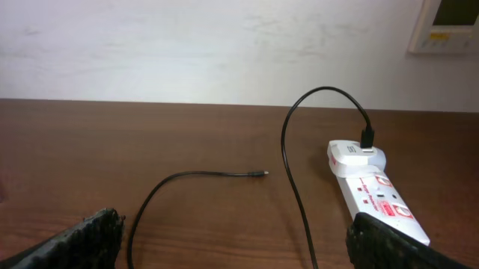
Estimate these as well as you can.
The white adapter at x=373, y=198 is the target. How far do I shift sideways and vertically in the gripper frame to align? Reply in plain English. You'd move 169mm right and 128mm down.
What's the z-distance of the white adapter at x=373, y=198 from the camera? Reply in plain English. 302mm.
